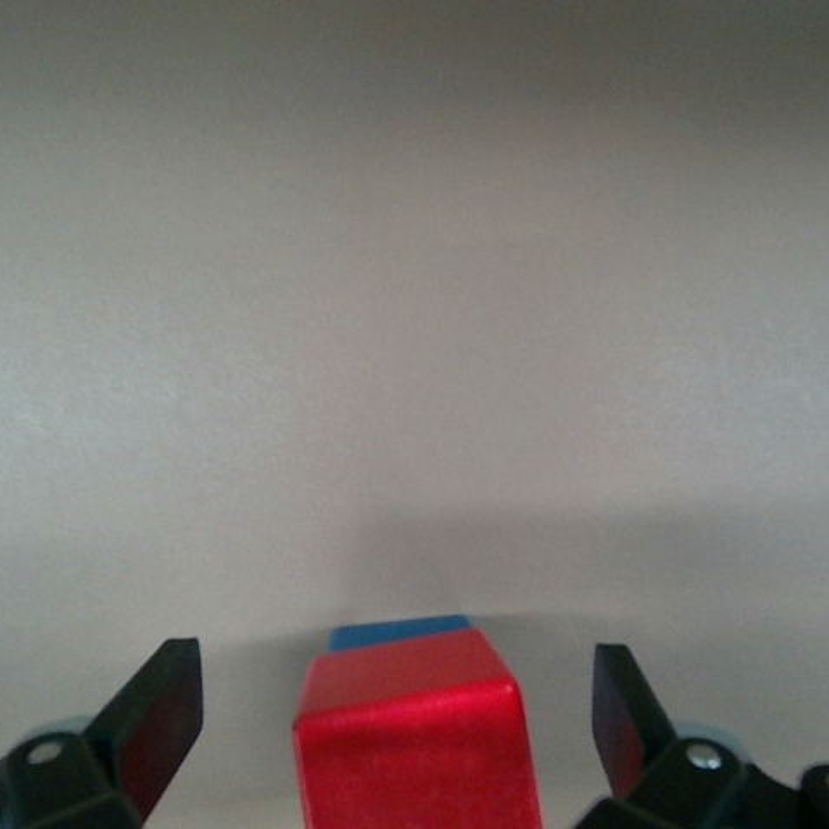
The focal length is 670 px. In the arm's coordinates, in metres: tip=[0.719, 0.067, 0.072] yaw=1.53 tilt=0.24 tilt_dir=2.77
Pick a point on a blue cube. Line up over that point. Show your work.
Blue cube: at (399, 632)
Where the gripper would land: (404, 660)
Offset right in the image ≈ 0.000 m
Offset up in the image ≈ -0.006 m (measured parallel to the ground, though from here the point appears above the landing spot)
Image right, in the arm's axes = (cos(yaw), sin(yaw)) = (cos(1.53), sin(1.53)) = (0.041, 0.999)
Image up, in the arm's axes = (-sin(yaw), cos(yaw)) = (-0.999, 0.041)
Move = offset right × image right + offset up × image up = 0.000 × (0.041, 0.999) + (-0.006) × (-0.999, 0.041) = (0.006, 0.000) m
New position = tip + move = (0.719, 0.067) + (0.006, 0.000) = (0.725, 0.067) m
Distance to move = √(0.006² + 0.000²) = 0.006 m
Lined up to begin with (within 0.02 m)? 0.006 < 0.02, so yes
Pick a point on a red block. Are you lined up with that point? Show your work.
Red block: at (415, 745)
Where the gripper would land: (404, 660)
Offset right in the image ≈ 0.003 m
Offset up in the image ≈ -0.014 m
Image right, in the arm's axes = (cos(yaw), sin(yaw)) = (cos(1.53), sin(1.53)) = (0.041, 0.999)
Image up, in the arm's axes = (-sin(yaw), cos(yaw)) = (-0.999, 0.041)
Move = offset right × image right + offset up × image up = 0.003 × (0.041, 0.999) + (-0.014) × (-0.999, 0.041) = (0.014, 0.002) m
New position = tip + move = (0.719, 0.067) + (0.014, 0.002) = (0.733, 0.069) m
Distance to move = √(0.014² + 0.002²) = 0.014 m
Lined up (within 0.02 m)? 0.014 < 0.02, so yes
